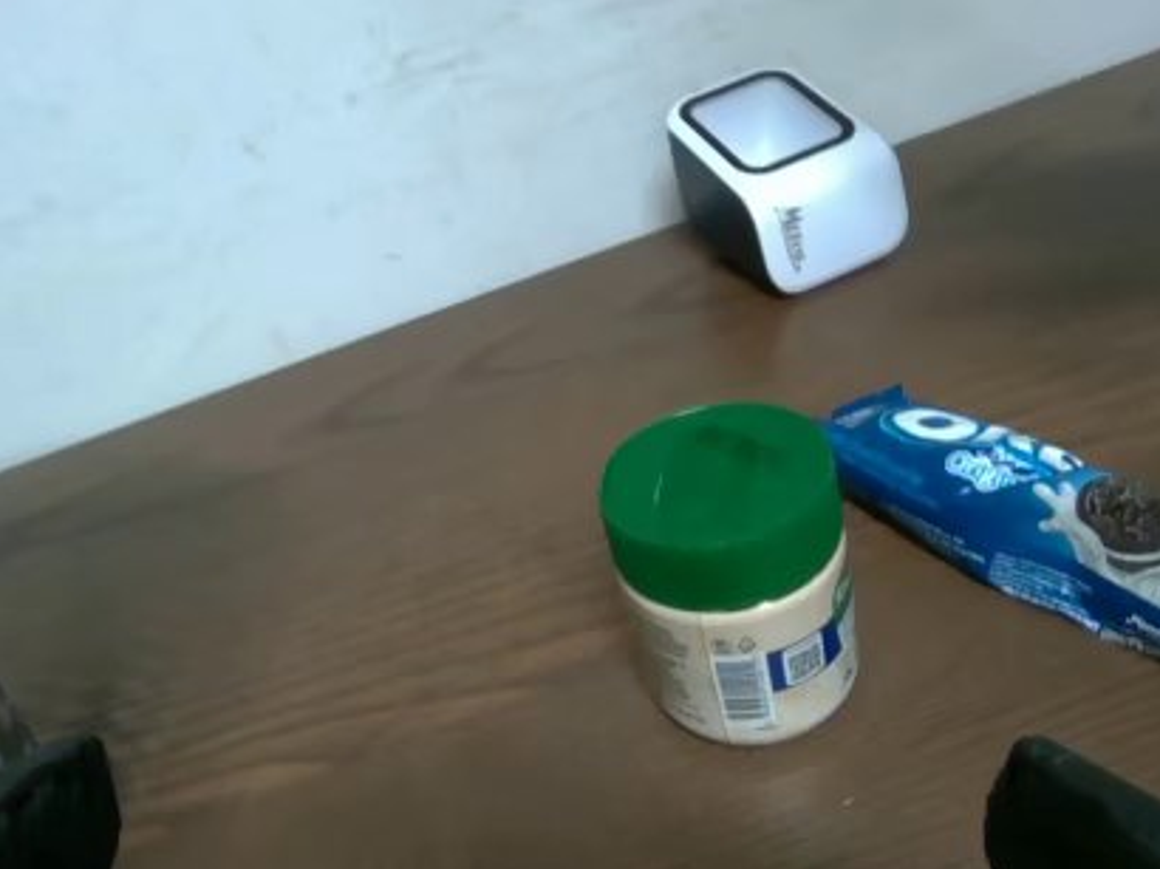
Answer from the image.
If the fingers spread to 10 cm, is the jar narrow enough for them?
yes
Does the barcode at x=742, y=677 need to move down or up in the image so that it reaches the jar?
up
